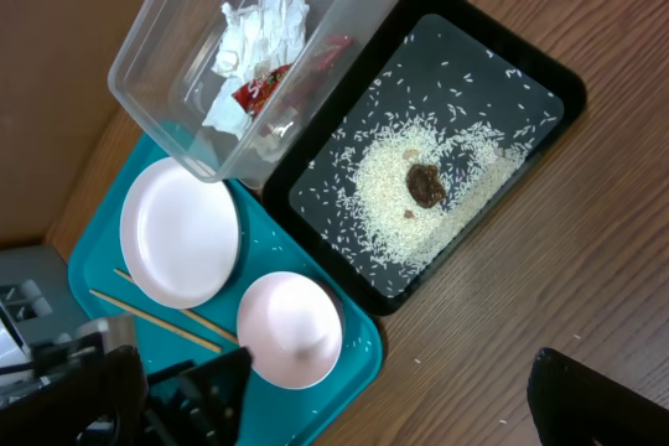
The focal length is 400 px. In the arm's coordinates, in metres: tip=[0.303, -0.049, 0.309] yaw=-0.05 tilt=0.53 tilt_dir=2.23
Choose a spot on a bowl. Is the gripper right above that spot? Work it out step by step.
Bowl: pixel (290, 330)
Going straight down, the gripper lands at: (451, 247)
Error right in the picture ~ -0.173 m
Error up in the picture ~ -0.102 m
Picture right, in the arm's axes = (cos(yaw), sin(yaw)) = (cos(-0.05), sin(-0.05)) = (0.999, -0.050)
Picture up, in the arm's axes = (-sin(yaw), cos(yaw)) = (0.050, 0.999)
Move = error right * picture right + error up * picture up = -0.173 * (0.999, -0.050) + (-0.102) * (0.050, 0.999) = (-0.178, -0.093) m
Goal = tip + move = (0.303, -0.049) + (-0.178, -0.093) = (0.125, -0.142) m
Length of the move = sqrt((-0.178)**2 + (-0.093)**2) = 0.201 m
Lined up (within 0.02 m)? 0.201 >= 0.02, so no
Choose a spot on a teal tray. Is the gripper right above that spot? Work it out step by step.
Teal tray: pixel (286, 415)
Going straight down, the gripper lands at: (451, 247)
Error right in the picture ~ -0.180 m
Error up in the picture ~ -0.205 m
Picture right, in the arm's axes = (cos(yaw), sin(yaw)) = (cos(-0.05), sin(-0.05)) = (0.999, -0.050)
Picture up, in the arm's axes = (-sin(yaw), cos(yaw)) = (0.050, 0.999)
Move = error right * picture right + error up * picture up = -0.180 * (0.999, -0.050) + (-0.205) * (0.050, 0.999) = (-0.190, -0.196) m
Goal = tip + move = (0.303, -0.049) + (-0.190, -0.196) = (0.113, -0.245) m
Length of the move = sqrt((-0.190)**2 + (-0.196)**2) = 0.273 m
Lined up (within 0.02 m)? 0.273 >= 0.02, so no
